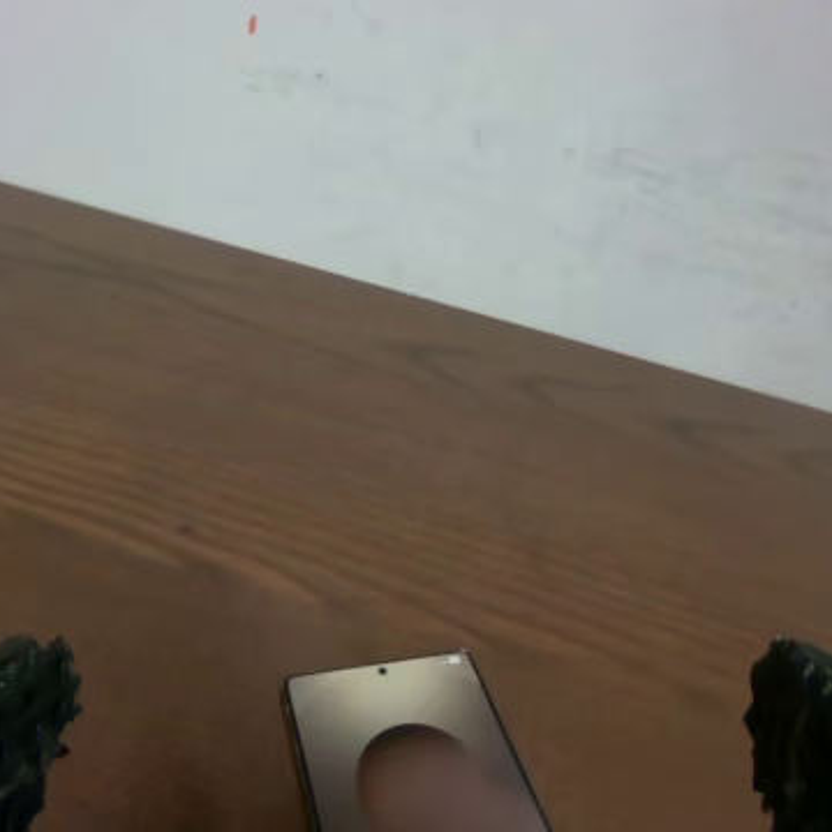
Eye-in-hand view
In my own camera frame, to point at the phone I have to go down.
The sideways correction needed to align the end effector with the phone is 0.3 cm to the left.
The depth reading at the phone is 26.2 cm.
